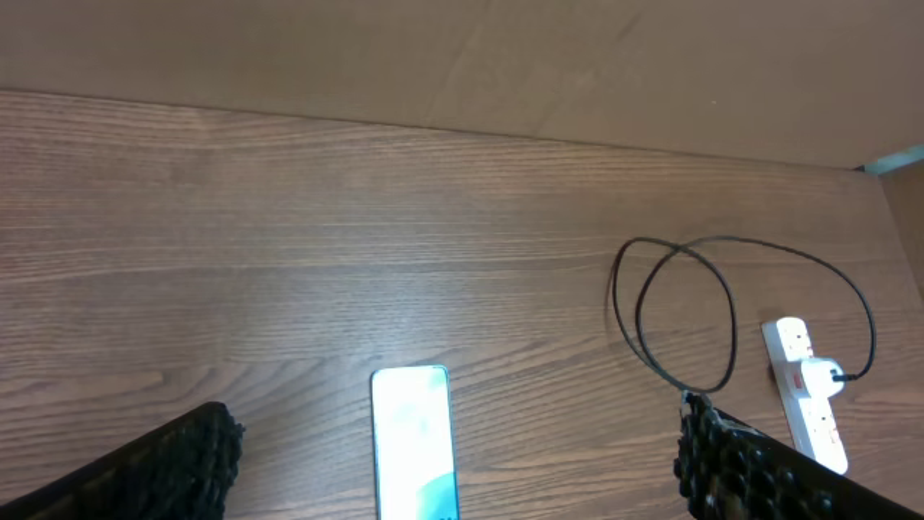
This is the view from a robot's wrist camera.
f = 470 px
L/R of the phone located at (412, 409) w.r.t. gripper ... Left
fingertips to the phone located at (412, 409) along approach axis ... 27.2 centimeters
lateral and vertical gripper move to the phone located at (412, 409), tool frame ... 4.9 centimeters left, then 25.6 centimeters down
